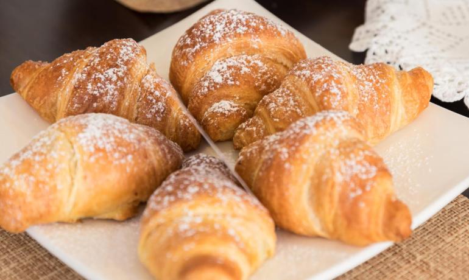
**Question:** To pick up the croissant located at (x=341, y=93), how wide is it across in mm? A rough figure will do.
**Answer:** 52

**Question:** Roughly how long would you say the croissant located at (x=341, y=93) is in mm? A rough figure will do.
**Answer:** 120

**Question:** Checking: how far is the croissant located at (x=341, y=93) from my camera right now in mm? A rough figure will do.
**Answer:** 514

